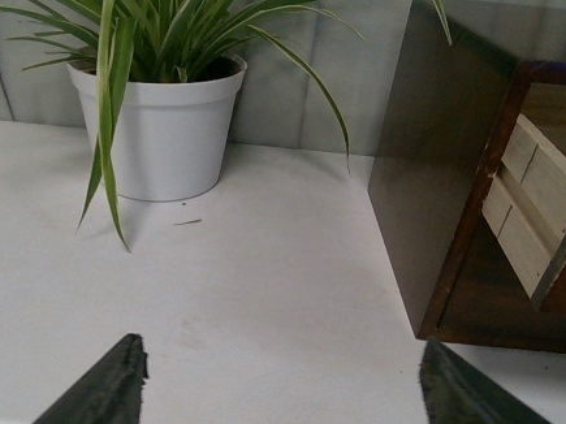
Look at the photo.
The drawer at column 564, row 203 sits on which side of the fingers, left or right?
It's right for the drawer at column 564, row 203.

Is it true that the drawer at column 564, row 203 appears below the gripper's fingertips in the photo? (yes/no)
No.

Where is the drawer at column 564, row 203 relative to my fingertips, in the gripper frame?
Move the gripper 0.155 m to the right, 0.033 m down and 0.152 m forward.

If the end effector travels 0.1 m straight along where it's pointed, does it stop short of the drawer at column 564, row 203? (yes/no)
Yes

